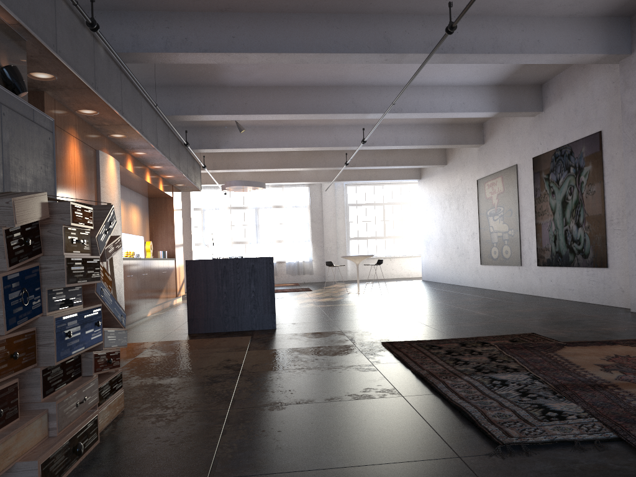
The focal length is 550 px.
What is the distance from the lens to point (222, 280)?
23.7ft

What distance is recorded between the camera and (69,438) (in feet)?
8.10

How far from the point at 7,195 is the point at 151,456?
1.36m

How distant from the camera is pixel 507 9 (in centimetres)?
696

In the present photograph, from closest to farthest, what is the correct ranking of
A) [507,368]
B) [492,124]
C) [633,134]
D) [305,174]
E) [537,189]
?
[507,368] < [633,134] < [537,189] < [492,124] < [305,174]

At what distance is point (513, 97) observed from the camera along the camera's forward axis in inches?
401

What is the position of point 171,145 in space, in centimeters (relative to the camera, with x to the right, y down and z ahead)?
(-303, -187, 979)

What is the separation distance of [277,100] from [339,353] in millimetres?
5803

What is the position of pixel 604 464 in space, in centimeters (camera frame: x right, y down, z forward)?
(110, 90, 230)

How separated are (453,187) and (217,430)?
1339 centimetres

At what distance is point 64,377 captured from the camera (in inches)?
108

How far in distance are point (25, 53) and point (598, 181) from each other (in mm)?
7795

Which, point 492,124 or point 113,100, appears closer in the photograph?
point 113,100

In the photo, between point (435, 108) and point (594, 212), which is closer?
point (594, 212)

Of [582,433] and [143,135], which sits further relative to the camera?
[143,135]

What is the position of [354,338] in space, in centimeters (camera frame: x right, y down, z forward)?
(15, 98, 613)

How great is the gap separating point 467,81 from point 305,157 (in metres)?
6.57

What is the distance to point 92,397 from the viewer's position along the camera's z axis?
2928 millimetres

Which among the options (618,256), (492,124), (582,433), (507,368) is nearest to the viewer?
(582,433)

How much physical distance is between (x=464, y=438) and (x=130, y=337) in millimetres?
5445

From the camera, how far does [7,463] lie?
6.77ft

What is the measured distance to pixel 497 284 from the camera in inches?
500

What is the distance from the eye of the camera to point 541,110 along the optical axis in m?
10.2
